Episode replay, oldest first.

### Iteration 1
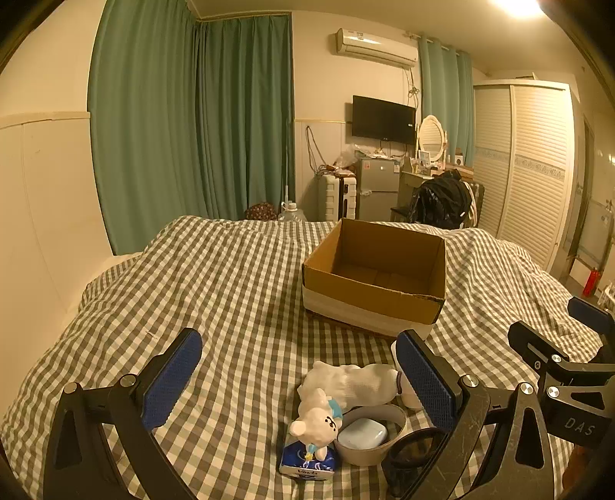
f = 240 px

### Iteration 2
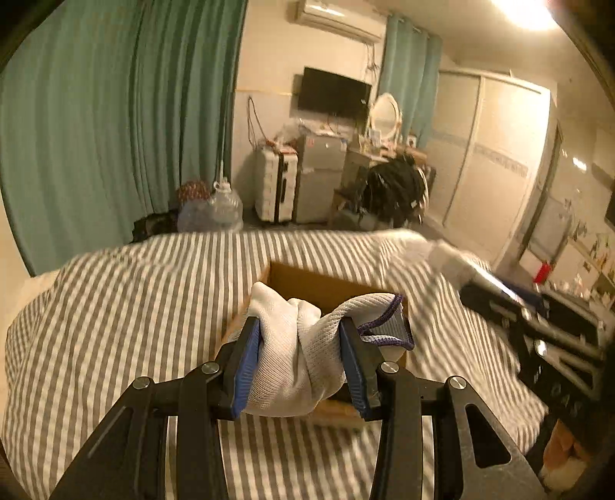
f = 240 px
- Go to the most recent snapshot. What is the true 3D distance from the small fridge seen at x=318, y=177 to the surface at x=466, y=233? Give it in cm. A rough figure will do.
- 168 centimeters
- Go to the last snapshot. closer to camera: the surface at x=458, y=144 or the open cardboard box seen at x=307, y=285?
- the open cardboard box seen at x=307, y=285
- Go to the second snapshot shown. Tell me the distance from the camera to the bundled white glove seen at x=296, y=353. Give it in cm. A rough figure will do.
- 12 centimeters
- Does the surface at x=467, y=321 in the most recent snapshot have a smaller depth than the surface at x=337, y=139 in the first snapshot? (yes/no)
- yes
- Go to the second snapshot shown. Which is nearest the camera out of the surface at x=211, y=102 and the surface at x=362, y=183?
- the surface at x=362, y=183
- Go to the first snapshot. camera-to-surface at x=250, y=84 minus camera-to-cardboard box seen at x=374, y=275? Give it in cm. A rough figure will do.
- 129 centimeters
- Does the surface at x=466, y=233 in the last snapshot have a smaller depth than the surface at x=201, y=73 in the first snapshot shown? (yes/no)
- no
